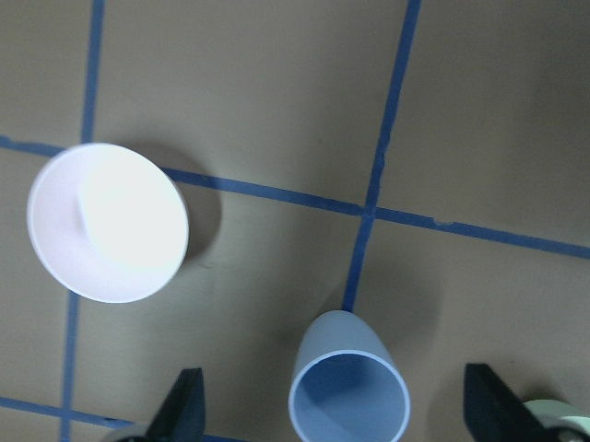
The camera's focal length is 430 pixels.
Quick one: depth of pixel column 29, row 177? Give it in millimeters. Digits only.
362

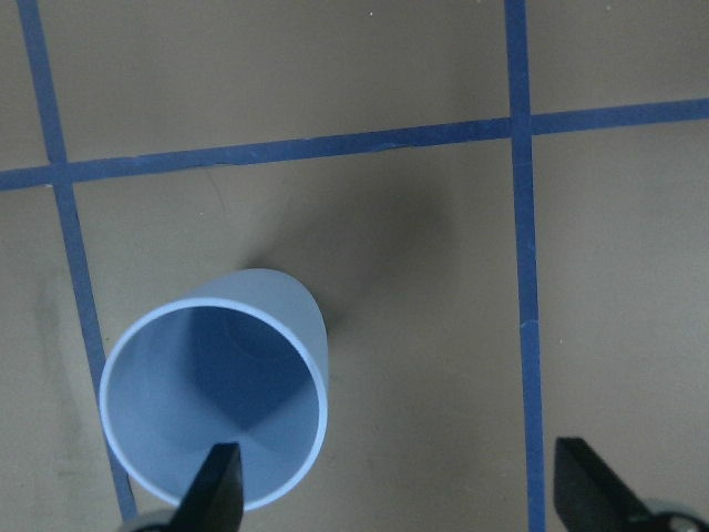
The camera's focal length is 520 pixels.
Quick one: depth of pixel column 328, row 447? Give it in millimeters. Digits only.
289

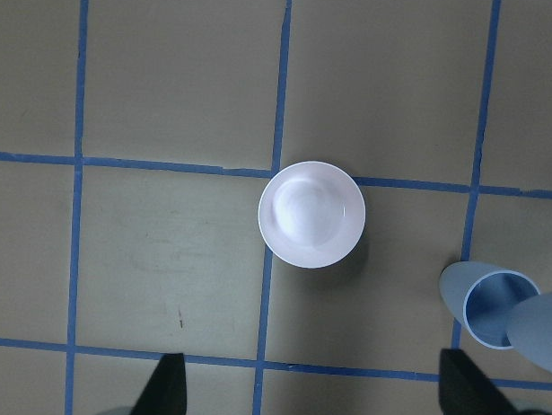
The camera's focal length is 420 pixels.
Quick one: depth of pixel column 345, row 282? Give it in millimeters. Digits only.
512

